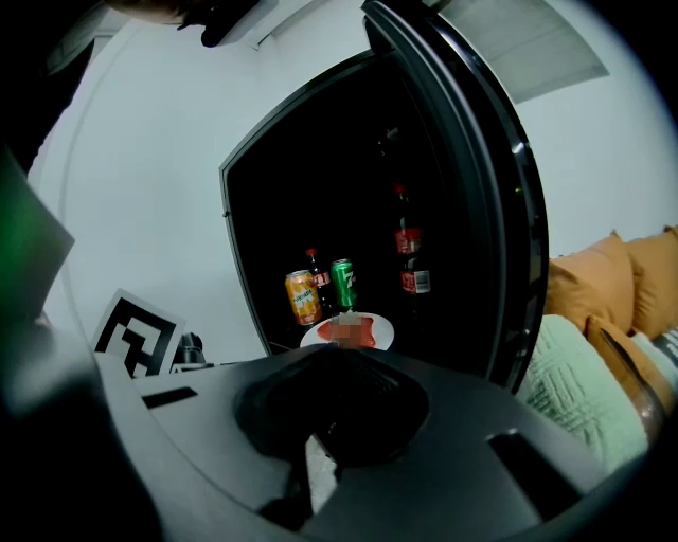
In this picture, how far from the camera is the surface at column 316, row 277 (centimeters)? 36.8 centimeters
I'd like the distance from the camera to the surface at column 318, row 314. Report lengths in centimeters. 33.4 centimeters
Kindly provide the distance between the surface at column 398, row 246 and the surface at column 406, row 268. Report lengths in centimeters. 7.3 centimeters
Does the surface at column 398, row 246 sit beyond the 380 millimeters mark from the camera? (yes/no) no
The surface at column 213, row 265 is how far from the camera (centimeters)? 47.6 centimeters
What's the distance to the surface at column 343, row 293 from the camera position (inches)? 14.8 inches
